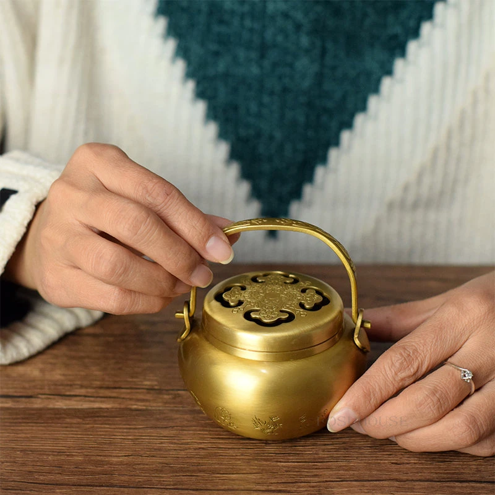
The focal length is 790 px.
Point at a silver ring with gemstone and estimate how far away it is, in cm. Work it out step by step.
Location: (464, 375)
Endpoints: (447, 361), (474, 391)
Span in the image = √((474 - 447)² + (391 - 361)²) = 40 px
Real span ≈ 1.8 cm
Distance from the camera = focal length × real span / span in the image = 790 × 1.8 / 40 = 35.5 cm
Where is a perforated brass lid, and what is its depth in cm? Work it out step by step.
Location: (272, 314)
Endpoints: (203, 314), (343, 314)
Span in the image = 343 - 203 = 140 px
Real span ≈ 6.0 cm
Distance from the camera = focal length × real span / span in the image = 790 × 6.0 / 140 = 33.9 cm
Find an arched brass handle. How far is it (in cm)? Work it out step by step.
Location: (303, 229)
Endpoints: (193, 287), (355, 278)
Span in the image = √((355 - 193)² + (287 - 278)²) = 162 px
Real span ≈ 7.1 cm
Distance from the camera = focal length × real span / span in the image = 790 × 7.1 / 162 = 34.6 cm
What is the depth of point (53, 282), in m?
0.396
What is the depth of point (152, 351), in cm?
42.6
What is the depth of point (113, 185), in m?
0.371
